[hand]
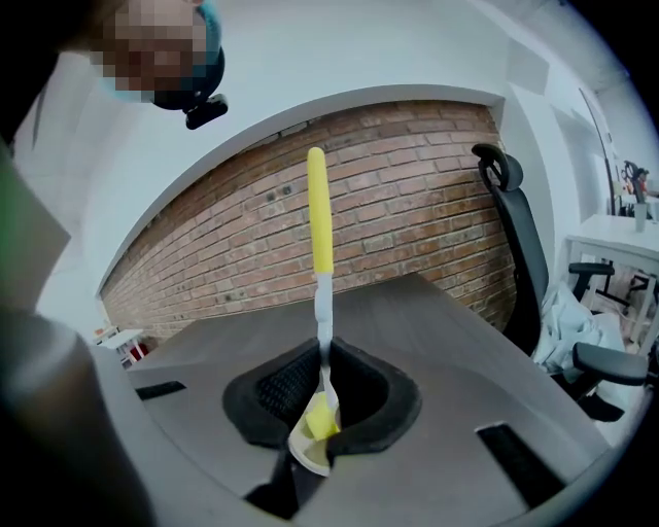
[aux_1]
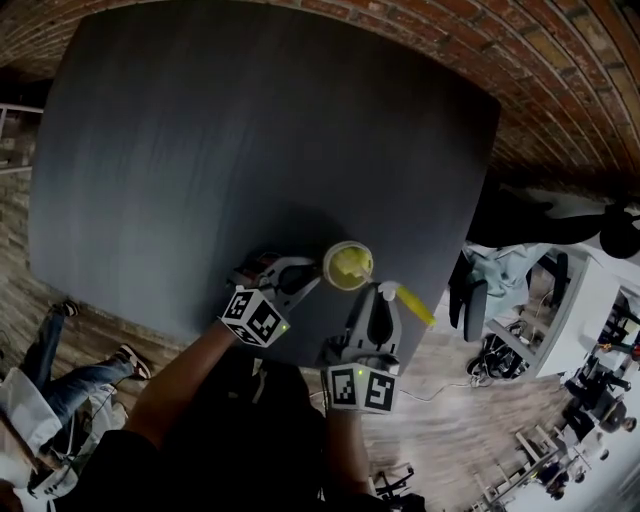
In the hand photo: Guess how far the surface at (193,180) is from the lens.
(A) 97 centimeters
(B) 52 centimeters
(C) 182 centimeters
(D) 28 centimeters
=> (B)
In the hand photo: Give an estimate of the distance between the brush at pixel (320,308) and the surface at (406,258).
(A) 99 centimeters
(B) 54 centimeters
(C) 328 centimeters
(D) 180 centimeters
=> (B)
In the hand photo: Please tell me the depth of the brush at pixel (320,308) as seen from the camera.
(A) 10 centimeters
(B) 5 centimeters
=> (A)
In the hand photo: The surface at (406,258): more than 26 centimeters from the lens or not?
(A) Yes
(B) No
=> (A)
